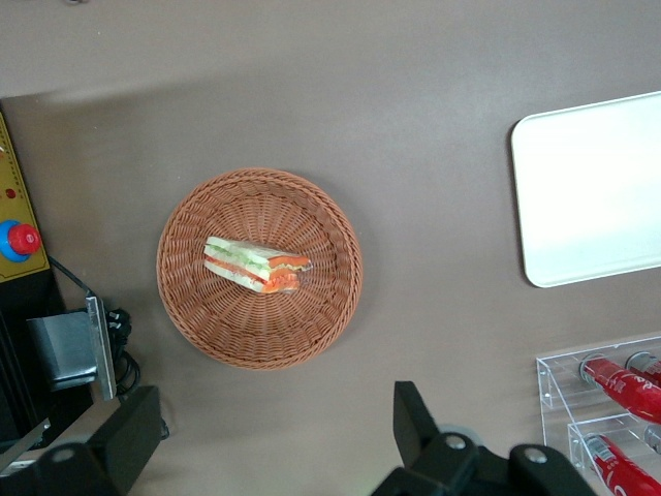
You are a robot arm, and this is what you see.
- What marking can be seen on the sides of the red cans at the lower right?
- The cans have white lettering on their sides.
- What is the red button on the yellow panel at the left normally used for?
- Stopping a machine
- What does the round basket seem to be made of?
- It seems to be made of woven wicker or a similar material.
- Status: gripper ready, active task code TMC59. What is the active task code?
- TMC59
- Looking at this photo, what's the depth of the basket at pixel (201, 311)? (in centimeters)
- About 61.2 centimeters.
